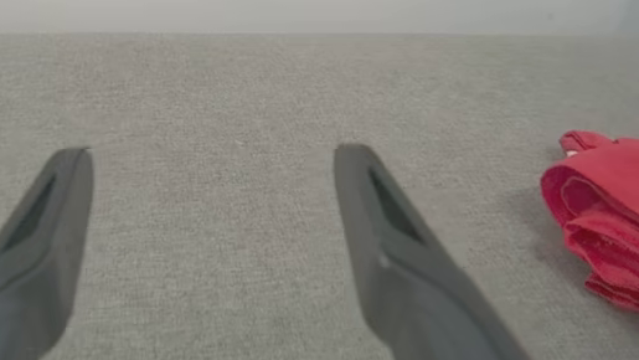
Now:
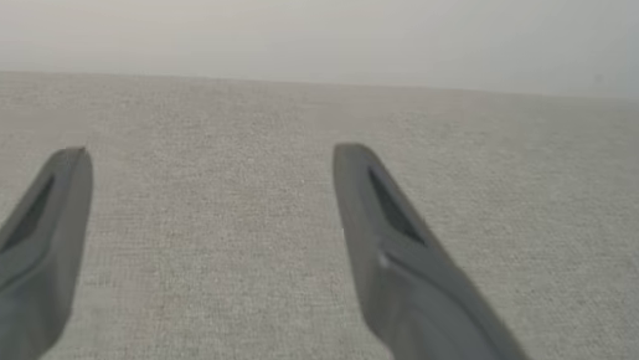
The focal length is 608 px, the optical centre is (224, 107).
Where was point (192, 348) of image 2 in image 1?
[105, 344]
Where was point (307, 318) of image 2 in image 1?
[238, 298]
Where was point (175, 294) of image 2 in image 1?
[87, 281]
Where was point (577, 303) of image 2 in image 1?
[536, 259]
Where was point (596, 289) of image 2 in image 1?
[555, 242]
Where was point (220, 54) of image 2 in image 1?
[155, 6]
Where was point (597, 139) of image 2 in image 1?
[551, 78]
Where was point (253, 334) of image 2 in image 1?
[176, 322]
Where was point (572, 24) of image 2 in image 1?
out of view
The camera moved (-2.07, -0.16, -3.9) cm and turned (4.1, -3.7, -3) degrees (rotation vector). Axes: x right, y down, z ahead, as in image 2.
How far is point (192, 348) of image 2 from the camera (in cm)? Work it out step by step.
Match in image 1: (105, 344)
Lens distortion: small
Corrected for the turn = (105, 344) rotated by (-4.1, 3.7, 3) degrees = (129, 387)
Shift in x = 129 - 192 = -63 px
Pixels from centre = 129 - 224 = -95 px
Depth = (focal length · move right - pixels from centre · move ahead) / shift = (608 · (-2.07) - (-95) · (-3.9)) / (-63) = (-1258.56 - 370.5) / (-63) = -1629.06 / (-63) = 25.9 cm
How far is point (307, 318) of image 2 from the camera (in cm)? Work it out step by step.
Match in image 1: (238, 298)
Lens distortion: small
Corrected for the turn = (238, 298) rotated by (-4.1, 3.7, 3) degrees = (267, 349)
Shift in x = 267 - 307 = -40 px
Pixels from centre = 267 - 224 = 43 px
Depth = (focal length · move right - pixels from centre · move ahead) / shift = (608 · (-2.07) - 43 · (-3.9)) / (-40) = (-1258.56 - (-167.7)) / (-40) = -1090.86 / (-40) = 27.3 cm
